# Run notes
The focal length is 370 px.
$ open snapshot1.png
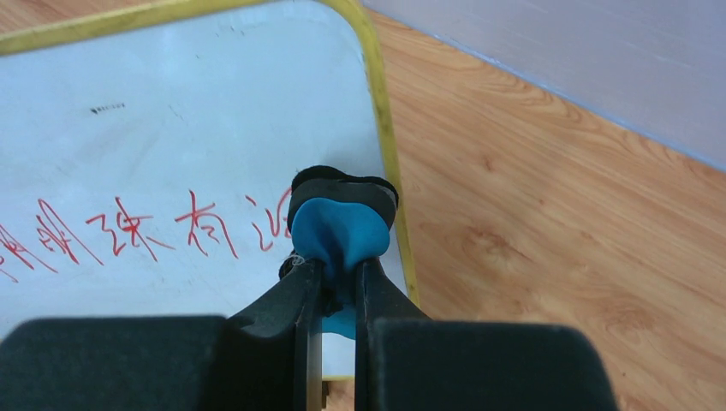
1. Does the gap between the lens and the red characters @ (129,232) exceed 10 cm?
Yes.
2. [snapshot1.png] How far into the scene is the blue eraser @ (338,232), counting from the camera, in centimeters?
About 11.9 cm.
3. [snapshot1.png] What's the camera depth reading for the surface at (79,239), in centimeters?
20.8 cm from the camera.
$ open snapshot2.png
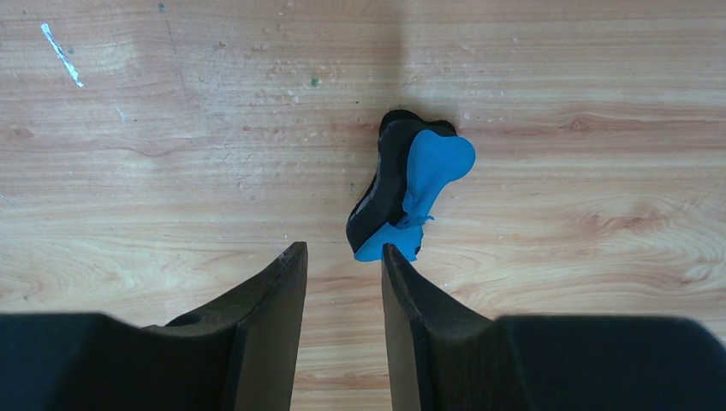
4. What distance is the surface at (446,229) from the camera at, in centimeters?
About 20.1 cm from the camera.
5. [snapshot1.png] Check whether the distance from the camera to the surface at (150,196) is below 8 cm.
No.
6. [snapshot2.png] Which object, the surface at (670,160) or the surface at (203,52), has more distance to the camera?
the surface at (670,160)
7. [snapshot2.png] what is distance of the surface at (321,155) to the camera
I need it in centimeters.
17.9 cm, roughly.
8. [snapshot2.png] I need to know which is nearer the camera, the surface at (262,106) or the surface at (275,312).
The surface at (275,312) is nearer the lens.
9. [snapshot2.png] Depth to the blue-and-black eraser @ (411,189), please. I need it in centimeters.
15.8 cm.
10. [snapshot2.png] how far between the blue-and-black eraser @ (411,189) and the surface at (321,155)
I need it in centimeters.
Roughly 4.9 cm.
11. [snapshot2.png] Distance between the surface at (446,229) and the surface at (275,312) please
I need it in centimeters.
It's about 12.9 cm.
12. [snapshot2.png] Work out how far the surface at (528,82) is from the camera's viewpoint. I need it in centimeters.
I'd estimate 16.2 cm.
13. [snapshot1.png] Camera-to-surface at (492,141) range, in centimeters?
Depth: 33.8 cm.
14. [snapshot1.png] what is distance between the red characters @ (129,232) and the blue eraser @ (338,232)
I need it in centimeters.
approx 14.6 cm
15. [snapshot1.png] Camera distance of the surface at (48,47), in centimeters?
That's 13.8 cm.
